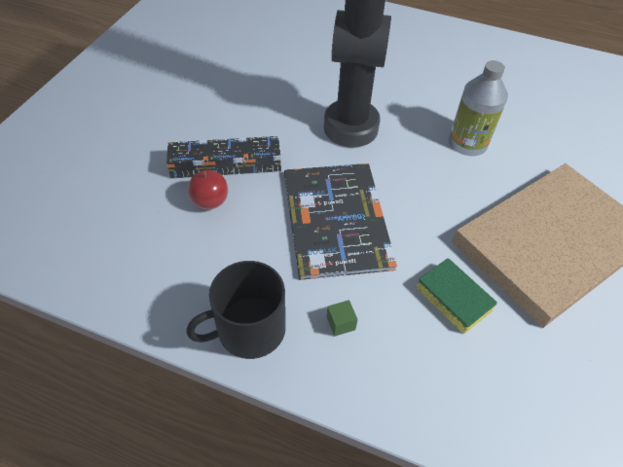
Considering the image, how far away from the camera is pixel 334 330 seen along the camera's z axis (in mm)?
699

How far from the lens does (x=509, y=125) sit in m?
0.975

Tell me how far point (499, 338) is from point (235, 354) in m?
0.353

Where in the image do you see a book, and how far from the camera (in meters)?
(337, 222), 0.812 meters

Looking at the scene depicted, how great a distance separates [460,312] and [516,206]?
0.216 meters

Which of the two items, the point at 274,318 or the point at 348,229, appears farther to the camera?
the point at 348,229

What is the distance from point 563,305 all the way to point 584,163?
32.7cm

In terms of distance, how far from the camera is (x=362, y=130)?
2.962 feet

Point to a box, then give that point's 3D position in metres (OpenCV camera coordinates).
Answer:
(224, 156), at (-0.140, -0.125, 0.854)

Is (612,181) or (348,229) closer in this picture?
(348,229)

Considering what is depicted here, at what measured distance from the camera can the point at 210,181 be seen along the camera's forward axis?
2.613 ft

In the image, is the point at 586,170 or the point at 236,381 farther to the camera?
the point at 586,170

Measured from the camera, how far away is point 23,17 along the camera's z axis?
2356 millimetres

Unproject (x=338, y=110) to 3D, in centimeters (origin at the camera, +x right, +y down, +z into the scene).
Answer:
(4.6, -21.0, 90.7)

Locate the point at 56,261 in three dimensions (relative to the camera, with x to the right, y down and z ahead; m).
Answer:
(-0.369, 0.040, 0.769)

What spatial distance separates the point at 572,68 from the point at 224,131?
72.0cm

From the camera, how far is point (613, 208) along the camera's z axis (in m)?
0.819

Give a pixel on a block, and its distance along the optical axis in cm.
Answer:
(342, 317), 69.2 cm

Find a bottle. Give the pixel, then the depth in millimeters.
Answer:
(479, 111), 847 millimeters

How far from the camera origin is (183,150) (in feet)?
2.821

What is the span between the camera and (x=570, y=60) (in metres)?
1.101
